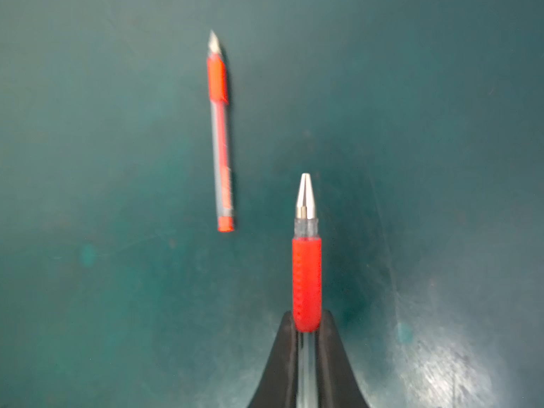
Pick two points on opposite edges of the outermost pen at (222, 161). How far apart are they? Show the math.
Actual span ≈ 14.7 cm
Edges: (214, 33), (227, 232)
Apparent span = √((227 − 214)² + (232 − 33)²) = 199 px
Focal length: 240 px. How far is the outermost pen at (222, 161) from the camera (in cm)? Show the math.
Depth = focal length × actual span ÷ apparent span = 240 × 14.7 ÷ 199 = 17.7 cm
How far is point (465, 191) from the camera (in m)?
0.134
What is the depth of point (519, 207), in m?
0.127
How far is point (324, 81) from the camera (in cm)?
16.4
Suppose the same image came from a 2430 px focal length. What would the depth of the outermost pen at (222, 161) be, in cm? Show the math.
Depth = focal length × actual span ÷ apparent span = 2430 × 14.7 ÷ 199 = 179.5 cm
